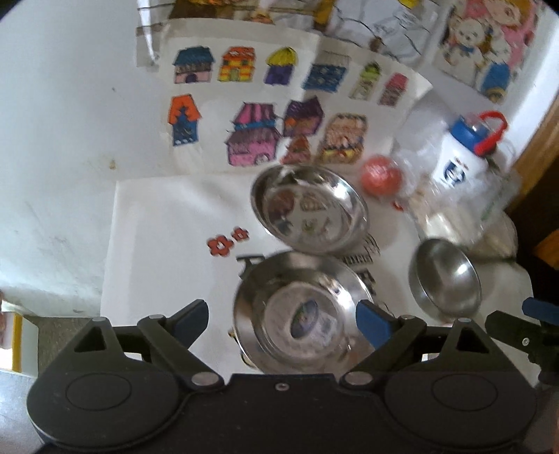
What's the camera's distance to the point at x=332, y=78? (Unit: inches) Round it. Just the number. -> 12
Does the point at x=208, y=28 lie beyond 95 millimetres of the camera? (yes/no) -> yes
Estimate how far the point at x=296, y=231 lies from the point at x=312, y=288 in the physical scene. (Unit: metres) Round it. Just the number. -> 0.08
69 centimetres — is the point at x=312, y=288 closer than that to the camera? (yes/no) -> yes
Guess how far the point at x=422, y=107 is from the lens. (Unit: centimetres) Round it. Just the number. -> 35
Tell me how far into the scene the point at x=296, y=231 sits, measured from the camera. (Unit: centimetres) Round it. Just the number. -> 33
